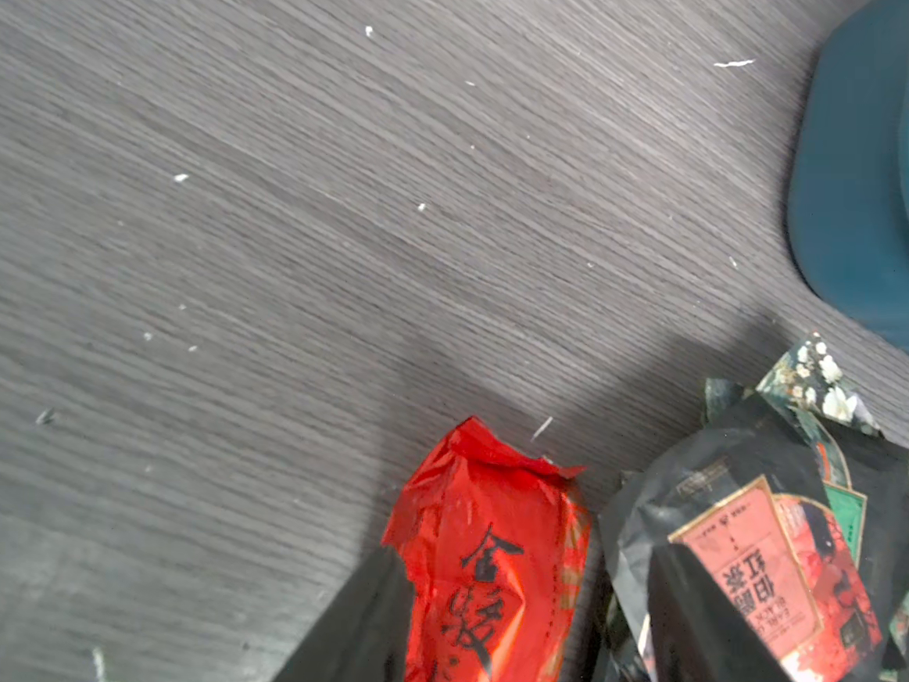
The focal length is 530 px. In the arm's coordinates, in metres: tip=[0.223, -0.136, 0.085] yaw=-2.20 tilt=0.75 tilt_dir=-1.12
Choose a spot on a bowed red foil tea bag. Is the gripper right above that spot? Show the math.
Bowed red foil tea bag: pixel (488, 561)
Spot straight below the gripper: (450, 526)
Error right in the picture ≈ 0.009 m
Error up in the picture ≈ -0.008 m
Picture right, in the arm's axes = (cos(yaw), sin(yaw)) = (cos(-2.20), sin(-2.20)) = (-0.589, -0.808)
Picture up, in the arm's axes = (-sin(yaw), cos(yaw)) = (0.808, -0.589)
Move = error right · picture right + error up · picture up = 0.009 · (-0.589, -0.808) + (-0.008) · (0.808, -0.589) = (-0.012, -0.003) m
Goal = tip + move = (0.223, -0.136) + (-0.012, -0.003) = (0.211, -0.139) m
Distance to move = √((-0.012)² + (-0.003)²) = 0.012 m
Lined up (within 0.02 m)? 0.012 < 0.02, so yes
